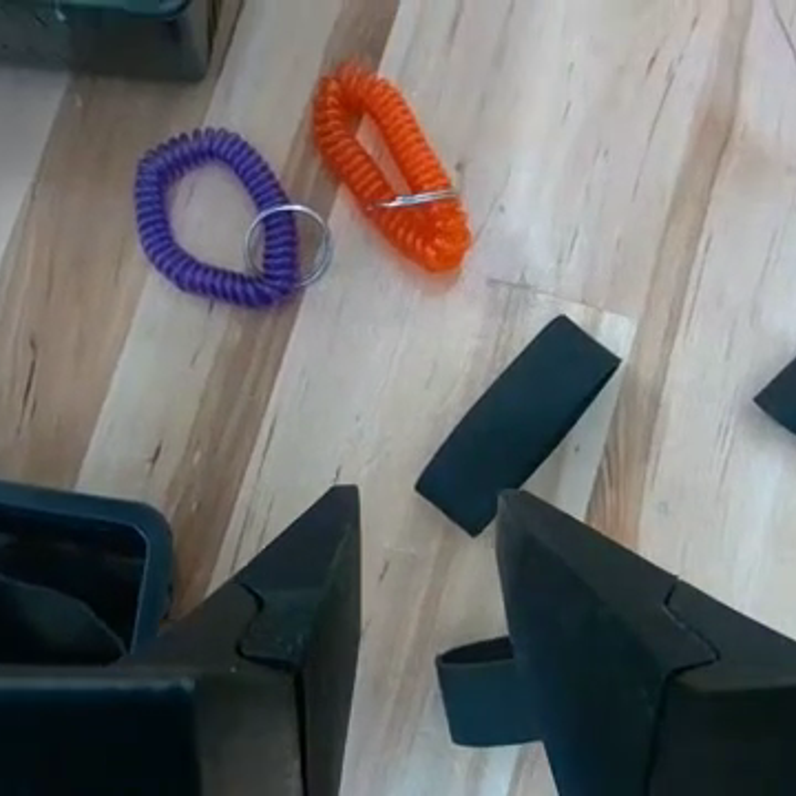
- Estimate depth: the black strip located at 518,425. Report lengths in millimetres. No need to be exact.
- Estimated at 178mm.
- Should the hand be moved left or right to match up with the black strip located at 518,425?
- Going by the photo, right.
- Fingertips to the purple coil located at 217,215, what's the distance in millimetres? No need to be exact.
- About 126mm straight-line.
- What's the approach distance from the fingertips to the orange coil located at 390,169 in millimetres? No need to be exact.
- I'd say 111mm.
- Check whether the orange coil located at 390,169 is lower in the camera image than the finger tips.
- No.
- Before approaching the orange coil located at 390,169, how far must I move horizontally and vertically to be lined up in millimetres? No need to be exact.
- You'd go 2mm to the left and 49mm up.
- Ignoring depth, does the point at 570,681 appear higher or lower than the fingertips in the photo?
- The point at 570,681 is lower in the photo.
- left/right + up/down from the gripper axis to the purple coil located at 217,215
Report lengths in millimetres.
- You'd move 50mm to the left and 36mm up.
